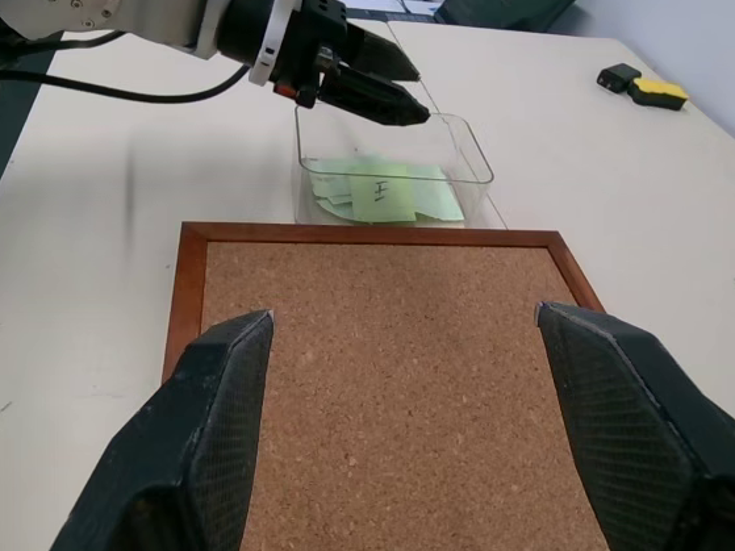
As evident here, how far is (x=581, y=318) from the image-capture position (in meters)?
0.088

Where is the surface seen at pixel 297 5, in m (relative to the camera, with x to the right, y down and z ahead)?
(-0.040, -0.156, 0.297)

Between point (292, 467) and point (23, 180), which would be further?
point (23, 180)

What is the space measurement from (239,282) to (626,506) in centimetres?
28.3

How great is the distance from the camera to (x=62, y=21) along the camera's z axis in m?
0.275

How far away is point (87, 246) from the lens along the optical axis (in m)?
0.338

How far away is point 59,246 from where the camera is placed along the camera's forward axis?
1.098 feet

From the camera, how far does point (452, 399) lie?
0.974 feet

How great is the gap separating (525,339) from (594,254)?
145mm

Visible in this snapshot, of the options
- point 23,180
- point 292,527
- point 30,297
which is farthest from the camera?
point 23,180

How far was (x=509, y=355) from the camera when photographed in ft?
1.074

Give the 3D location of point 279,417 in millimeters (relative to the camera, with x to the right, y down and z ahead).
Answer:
(-46, 74, 269)

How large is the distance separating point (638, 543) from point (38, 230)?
0.378 meters

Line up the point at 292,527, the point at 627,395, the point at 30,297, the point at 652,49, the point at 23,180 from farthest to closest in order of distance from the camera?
the point at 652,49 → the point at 23,180 → the point at 30,297 → the point at 292,527 → the point at 627,395

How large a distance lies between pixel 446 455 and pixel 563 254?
0.208m

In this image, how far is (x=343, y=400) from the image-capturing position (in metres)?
0.283

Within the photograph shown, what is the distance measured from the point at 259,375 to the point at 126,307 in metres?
0.252

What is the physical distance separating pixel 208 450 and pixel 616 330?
0.061m

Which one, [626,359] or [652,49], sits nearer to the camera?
[626,359]

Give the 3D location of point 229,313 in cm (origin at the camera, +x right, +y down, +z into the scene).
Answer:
(-8.2, 2.3, 30.9)

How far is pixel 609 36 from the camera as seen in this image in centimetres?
90.0

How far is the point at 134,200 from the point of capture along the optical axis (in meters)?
0.372

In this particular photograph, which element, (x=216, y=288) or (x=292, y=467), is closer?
(x=292, y=467)
